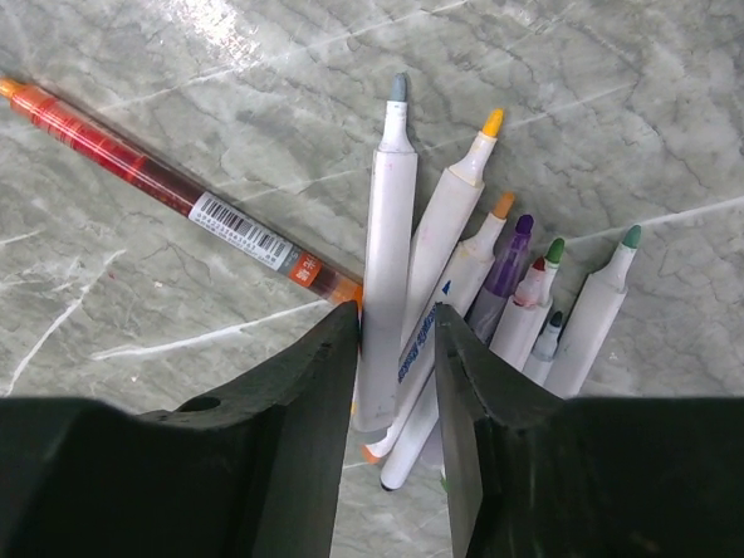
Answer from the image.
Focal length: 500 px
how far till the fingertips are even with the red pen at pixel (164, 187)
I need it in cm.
2.2 centimetres
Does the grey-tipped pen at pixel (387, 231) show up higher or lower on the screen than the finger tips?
higher
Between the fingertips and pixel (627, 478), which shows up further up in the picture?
the fingertips
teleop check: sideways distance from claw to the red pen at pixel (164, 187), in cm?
6.5 centimetres to the left
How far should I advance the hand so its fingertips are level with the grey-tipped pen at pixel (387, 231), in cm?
1.3 centimetres
